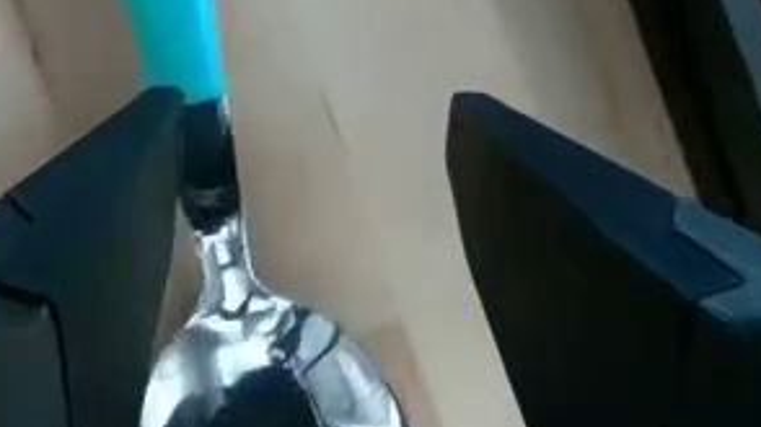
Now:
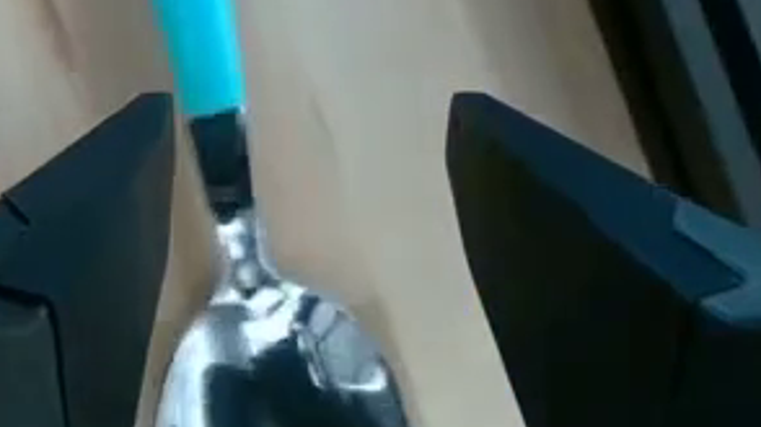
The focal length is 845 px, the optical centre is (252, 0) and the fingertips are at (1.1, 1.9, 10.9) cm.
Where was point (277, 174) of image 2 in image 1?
[269, 177]
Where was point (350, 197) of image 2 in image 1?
[353, 200]
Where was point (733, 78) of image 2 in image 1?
out of view
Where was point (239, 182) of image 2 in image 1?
[223, 185]
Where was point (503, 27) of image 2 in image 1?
[530, 9]
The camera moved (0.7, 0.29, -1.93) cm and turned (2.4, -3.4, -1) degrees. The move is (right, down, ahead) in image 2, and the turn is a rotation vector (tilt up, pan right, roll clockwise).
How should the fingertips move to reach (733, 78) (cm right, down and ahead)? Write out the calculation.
Same point in image 1: out of view, so can't triangulate
Depth ≈ 13.6 cm
Right of the camera = (x − centre x) × depth ÷ focal length = (733 − 252) × 13.6 ÷ 845 = 7.7 cm
Down from the camera = (y − centre y) × depth ÷ focal length = (78 − 0) × 13.6 ÷ 845 = 1.3 cm
Offset = (right, down, depth) − fingertips = (7.7, 1.3, 13.6) − (1.1, 1.9, 10.9) = (6.6, -0.6, 2.7) cm
Would closing now pinch that exact spot? no
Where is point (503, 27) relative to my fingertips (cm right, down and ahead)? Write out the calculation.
Same point in image 1: (530, 9)
Lens distortion: small
With the camera's turn undone = (530, 9) rotated by (-2.4, 3.4, 1) degrees = (587, 50)
Disparity in x = 587 − 503 = 84 px
Pixels from centre = 587 − 252 = 335 px
Depth = (focal length × move right − pixels from centre × move ahead) ÷ disparity = (845 × 0.7 − 335 × (-1.93)) ÷ 84 = (591.5 − (-646.55)) ÷ 84 = 1238.05 ÷ 84 = 14.7 cm
Right of the camera = (x − centre x) × depth ÷ focal length = (503 − 252) × 14.7 ÷ 845 = 4.4 cm
Down from the camera = (y − centre y) × depth ÷ focal length = (27 − 0) × 14.7 ÷ 845 = 0.5 cm
Offset = (right, down, depth) − fingertips = (4.4, 0.5, 14.7) − (1.1, 1.9, 10.9) = (3.3, -1.4, 3.8) cm
Would closing now pinch that exact spot? no
